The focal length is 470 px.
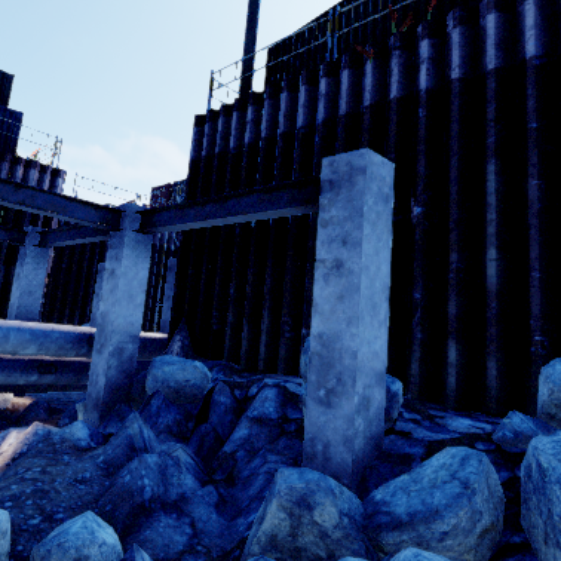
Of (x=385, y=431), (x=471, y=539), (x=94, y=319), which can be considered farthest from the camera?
(x=94, y=319)

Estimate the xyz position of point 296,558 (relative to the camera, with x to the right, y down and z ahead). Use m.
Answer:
(0.08, 2.20, 4.06)

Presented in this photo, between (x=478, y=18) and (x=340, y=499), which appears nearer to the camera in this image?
(x=340, y=499)

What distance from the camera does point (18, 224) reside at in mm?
15865

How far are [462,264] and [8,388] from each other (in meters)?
9.66

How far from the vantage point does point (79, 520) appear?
3.61 m

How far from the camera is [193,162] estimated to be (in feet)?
38.1

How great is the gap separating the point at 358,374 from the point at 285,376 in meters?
3.57

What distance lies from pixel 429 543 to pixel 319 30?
1130 cm

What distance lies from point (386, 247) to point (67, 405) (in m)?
9.37

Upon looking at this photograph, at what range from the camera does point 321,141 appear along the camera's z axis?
9.00m

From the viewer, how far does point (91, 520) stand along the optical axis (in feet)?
12.0

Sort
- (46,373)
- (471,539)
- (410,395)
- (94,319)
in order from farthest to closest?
(94,319)
(46,373)
(410,395)
(471,539)

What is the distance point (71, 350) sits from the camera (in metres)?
9.83

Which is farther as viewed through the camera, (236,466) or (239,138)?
(239,138)

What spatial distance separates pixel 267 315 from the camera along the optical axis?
30.5ft

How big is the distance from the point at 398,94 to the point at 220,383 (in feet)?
18.4

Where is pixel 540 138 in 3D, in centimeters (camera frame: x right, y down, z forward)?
(338, -191, 665)

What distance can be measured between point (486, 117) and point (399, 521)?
562cm

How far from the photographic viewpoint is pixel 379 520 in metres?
4.07

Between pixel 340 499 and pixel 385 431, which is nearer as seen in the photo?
pixel 340 499

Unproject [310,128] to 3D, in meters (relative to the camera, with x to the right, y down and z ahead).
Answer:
(0.55, -3.05, 9.36)

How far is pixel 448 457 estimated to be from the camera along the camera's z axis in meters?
4.40
